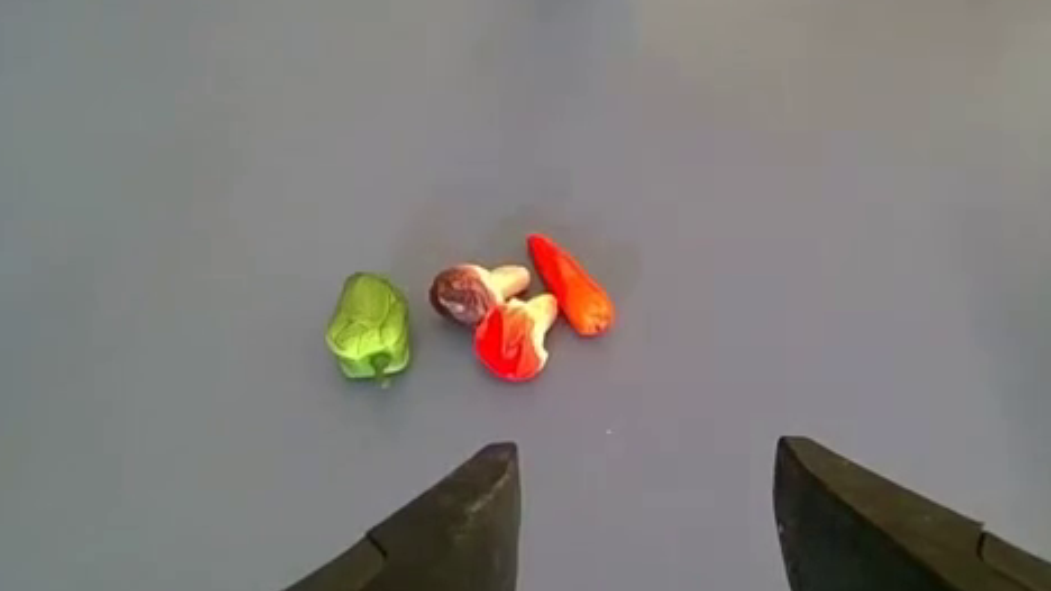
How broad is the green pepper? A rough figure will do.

26 millimeters

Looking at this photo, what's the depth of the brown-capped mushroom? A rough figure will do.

251 millimeters

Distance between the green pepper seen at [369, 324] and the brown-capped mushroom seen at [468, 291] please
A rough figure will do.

35 millimeters

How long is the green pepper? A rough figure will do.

38 millimeters

